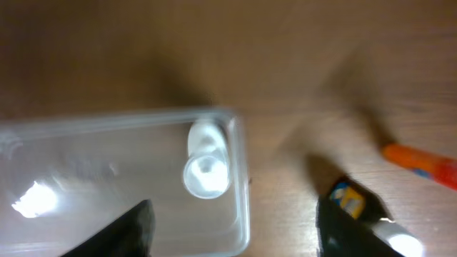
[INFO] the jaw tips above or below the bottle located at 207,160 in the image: below
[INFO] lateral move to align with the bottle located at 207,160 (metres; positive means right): -0.013
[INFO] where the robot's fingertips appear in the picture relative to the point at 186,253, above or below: above
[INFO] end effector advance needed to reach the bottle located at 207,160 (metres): 0.060
